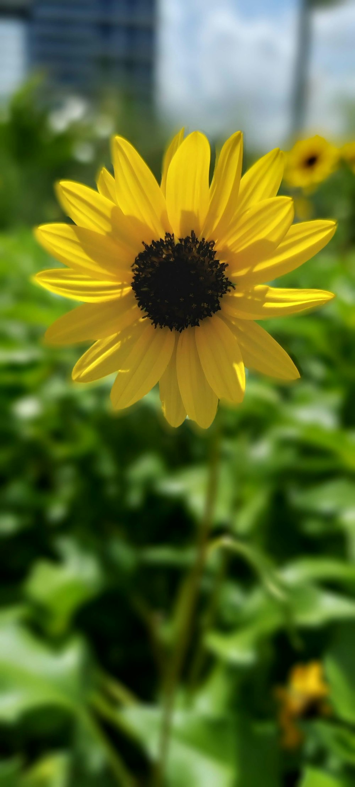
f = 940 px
How far away does the flower disc florets seen at x=179, y=281 sit from the point where this was shot? Reply in plain English.
Depth: 20.3 cm.

Does the gap between the lens and the spot at x=145, y=233 exceed 13 cm? Reply YES or NO.
YES

How far is the spot at x=189, y=236 from me, looking through this camera? Reply in plain English.
About 19.8 cm.

Estimate depth: the yellow petal seen at x=271, y=301. Reply in plain English.
The depth is 18.2 cm.

Say the depth of the spot at x=311, y=240. Reply in plain English.
18.1 cm.

what is distance of the spot at x=215, y=359 to the camera
Reply in plain English.
Roughly 19.2 cm.

